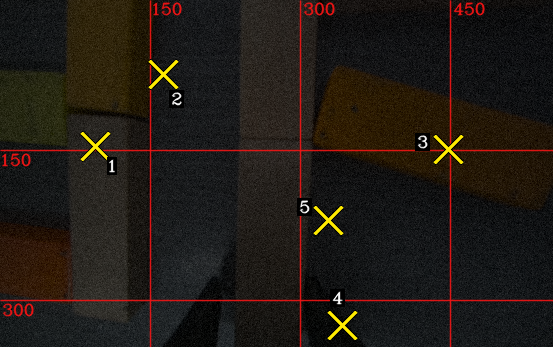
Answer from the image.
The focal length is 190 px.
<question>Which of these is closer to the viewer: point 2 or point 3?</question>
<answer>Point 3.</answer>
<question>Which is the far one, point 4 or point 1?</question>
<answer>Point 1.</answer>
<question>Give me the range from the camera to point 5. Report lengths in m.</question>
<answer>0.091 m.</answer>
